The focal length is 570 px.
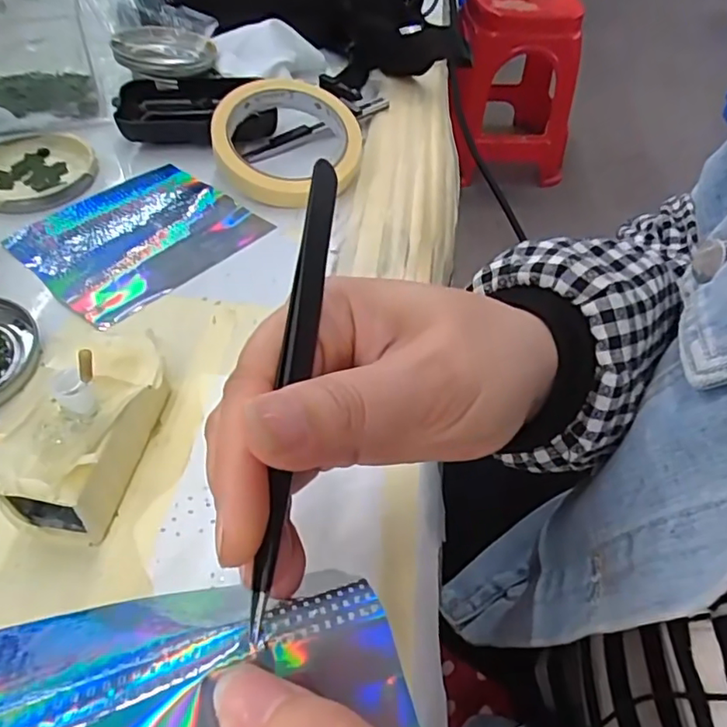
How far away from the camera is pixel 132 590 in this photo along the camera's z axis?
0.697 ft

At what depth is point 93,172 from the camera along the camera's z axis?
38.3cm

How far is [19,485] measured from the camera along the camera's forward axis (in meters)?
0.20

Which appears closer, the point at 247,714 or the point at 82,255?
the point at 247,714

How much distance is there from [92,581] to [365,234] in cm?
23.4

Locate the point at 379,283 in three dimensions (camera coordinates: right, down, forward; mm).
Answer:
(5, -25, 179)

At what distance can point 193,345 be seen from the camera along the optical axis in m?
0.29

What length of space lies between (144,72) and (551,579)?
446 mm

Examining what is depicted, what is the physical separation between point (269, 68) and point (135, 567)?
0.41 m

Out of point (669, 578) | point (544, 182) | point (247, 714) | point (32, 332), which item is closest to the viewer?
point (247, 714)

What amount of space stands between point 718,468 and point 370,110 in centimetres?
36.6

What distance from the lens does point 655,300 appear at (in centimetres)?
22.0

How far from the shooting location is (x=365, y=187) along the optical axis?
386 millimetres

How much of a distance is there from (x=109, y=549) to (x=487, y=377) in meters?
0.16

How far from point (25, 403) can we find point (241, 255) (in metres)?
0.14

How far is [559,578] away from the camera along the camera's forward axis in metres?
0.26

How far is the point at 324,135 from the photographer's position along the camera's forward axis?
428 millimetres

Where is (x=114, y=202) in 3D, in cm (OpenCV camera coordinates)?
(-16.0, -10.4, 37.0)

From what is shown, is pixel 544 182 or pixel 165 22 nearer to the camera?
pixel 165 22

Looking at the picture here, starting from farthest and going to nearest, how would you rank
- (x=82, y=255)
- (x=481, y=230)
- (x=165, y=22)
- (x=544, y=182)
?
(x=544, y=182) → (x=481, y=230) → (x=165, y=22) → (x=82, y=255)

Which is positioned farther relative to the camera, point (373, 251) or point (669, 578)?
point (373, 251)

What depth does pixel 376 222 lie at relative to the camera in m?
0.36

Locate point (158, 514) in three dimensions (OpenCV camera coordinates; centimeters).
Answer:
(-8.3, 6.1, 23.2)
